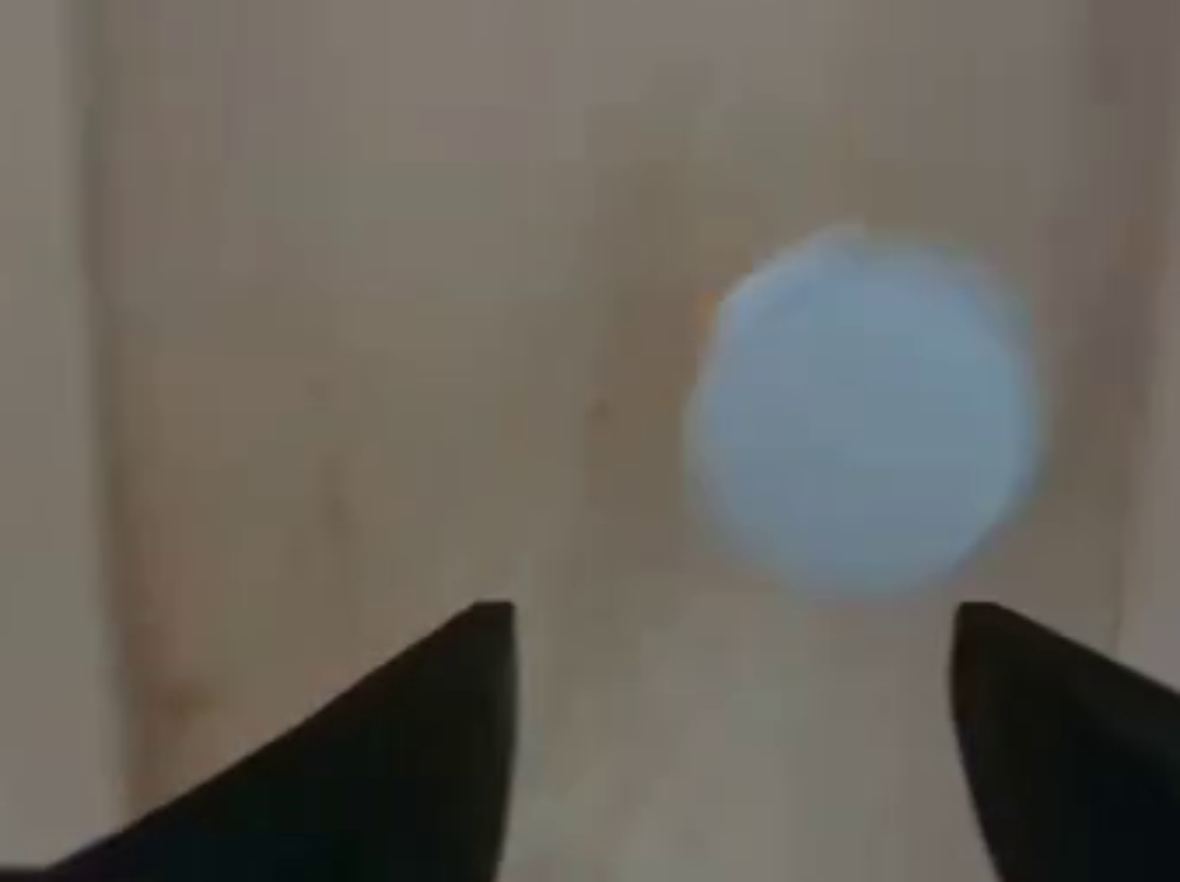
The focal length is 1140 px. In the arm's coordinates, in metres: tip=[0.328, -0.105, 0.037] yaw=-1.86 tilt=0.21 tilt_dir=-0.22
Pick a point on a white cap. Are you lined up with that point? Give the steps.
White cap: pixel (863, 456)
Where the gripper would land: (729, 553)
Offset right in the picture ≈ 0.009 m
Offset up in the picture ≈ 0.022 m
Picture right, in the arm's axes = (cos(yaw), sin(yaw)) = (cos(-1.86), sin(-1.86)) = (-0.285, -0.958)
Picture up, in the arm's axes = (-sin(yaw), cos(yaw)) = (0.958, -0.285)
Move = offset right × picture right + offset up × picture up = 0.009 × (-0.285, -0.958) + 0.022 × (0.958, -0.285) = (0.019, -0.015) m
Goal = tip + move = (0.328, -0.105) + (0.019, -0.015) = (0.347, -0.120) m
Length of the move = √(0.019² + (-0.015)²) = 0.024 m
Lined up (within 0.02 m)? 0.024 ≥ 0.02, so no
